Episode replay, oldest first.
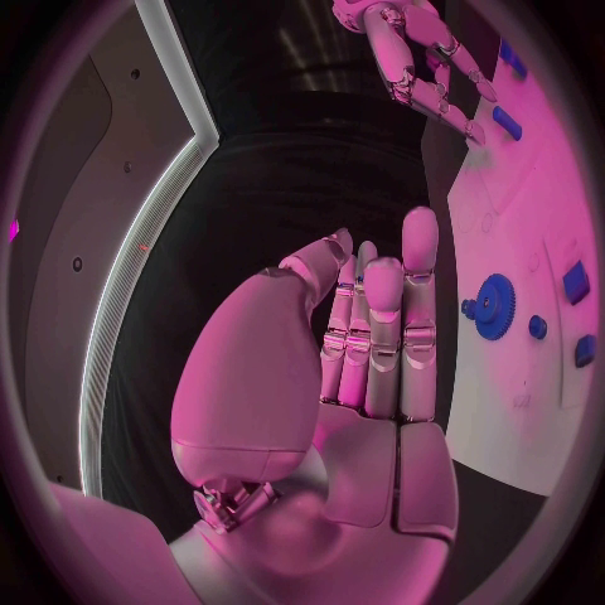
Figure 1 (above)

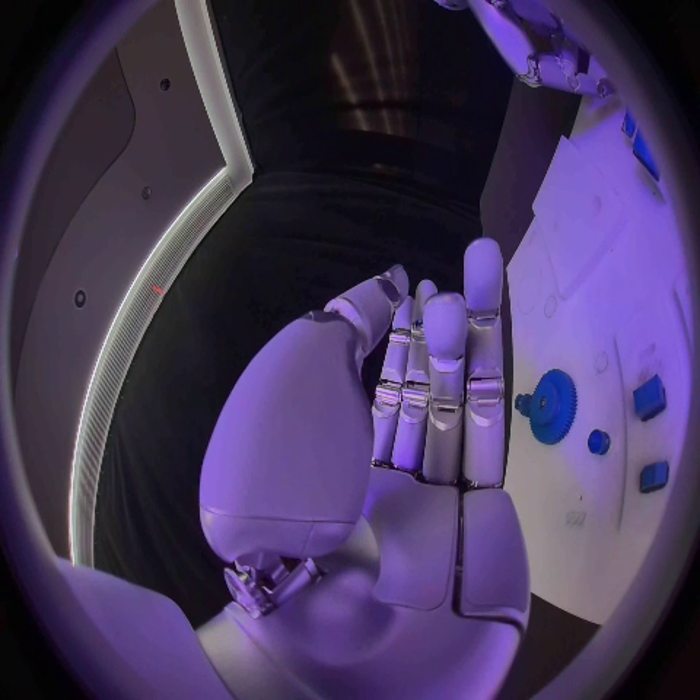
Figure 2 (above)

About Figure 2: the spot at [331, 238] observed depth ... 877 mm
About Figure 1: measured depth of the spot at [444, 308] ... 265 mm
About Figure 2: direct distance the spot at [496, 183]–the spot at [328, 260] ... 668 mm
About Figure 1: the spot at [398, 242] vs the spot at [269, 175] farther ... the spot at [269, 175]
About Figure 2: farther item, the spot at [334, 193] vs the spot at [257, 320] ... the spot at [334, 193]
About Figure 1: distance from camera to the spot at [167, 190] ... 879 mm
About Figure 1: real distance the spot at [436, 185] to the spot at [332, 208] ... 503 mm
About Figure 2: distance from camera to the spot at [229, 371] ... 686 mm
